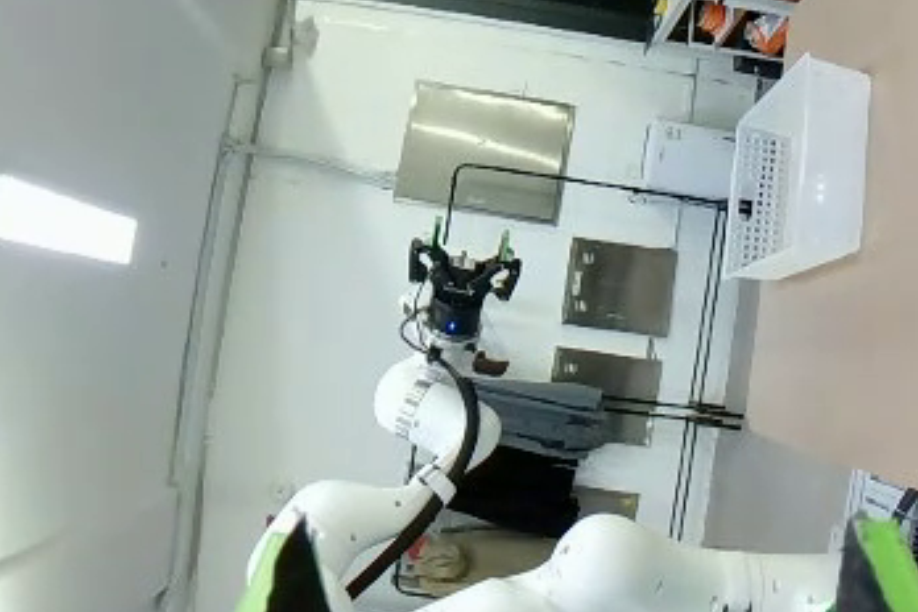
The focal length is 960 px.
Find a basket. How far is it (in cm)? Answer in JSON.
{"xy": [805, 172], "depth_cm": 94.1}
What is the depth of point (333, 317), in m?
4.076
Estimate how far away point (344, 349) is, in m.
4.065
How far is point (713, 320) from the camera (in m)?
4.209
